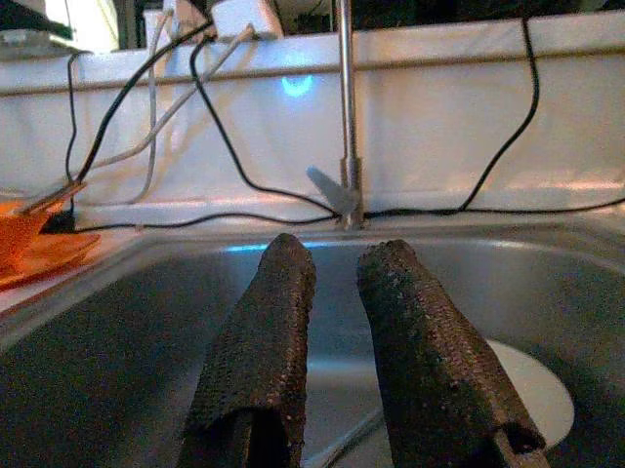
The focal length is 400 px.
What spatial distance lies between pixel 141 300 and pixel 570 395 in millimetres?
431

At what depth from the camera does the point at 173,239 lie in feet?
1.596

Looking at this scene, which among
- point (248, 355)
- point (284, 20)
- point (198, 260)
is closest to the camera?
point (248, 355)

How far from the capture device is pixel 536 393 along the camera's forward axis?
359 millimetres

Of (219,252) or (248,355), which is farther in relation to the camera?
(219,252)

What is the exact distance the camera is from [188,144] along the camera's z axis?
530 mm

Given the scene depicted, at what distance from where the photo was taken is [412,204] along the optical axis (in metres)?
0.528

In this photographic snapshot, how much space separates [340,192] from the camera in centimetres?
44.9

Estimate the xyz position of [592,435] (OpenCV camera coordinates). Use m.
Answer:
(0.239, 0.180, 0.328)

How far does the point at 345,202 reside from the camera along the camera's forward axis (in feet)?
1.479

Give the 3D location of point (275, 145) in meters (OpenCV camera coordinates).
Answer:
(-0.049, -0.108, 0.523)

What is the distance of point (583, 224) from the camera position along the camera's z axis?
43.4 centimetres

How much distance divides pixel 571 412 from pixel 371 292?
0.348 metres

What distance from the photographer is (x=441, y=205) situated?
52.2 centimetres

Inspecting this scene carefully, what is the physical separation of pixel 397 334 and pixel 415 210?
46.6 centimetres

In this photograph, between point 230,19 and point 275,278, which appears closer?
point 275,278

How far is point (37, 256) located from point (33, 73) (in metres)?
0.265

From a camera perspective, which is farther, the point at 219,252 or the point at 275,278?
the point at 219,252

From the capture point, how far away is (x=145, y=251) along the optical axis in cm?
45.6

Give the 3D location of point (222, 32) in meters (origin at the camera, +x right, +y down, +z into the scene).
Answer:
(-0.108, -0.232, 0.464)

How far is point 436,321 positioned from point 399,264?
0.066 ft

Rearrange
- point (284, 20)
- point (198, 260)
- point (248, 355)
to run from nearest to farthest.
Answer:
point (248, 355) → point (198, 260) → point (284, 20)

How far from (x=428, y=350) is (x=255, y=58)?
486mm
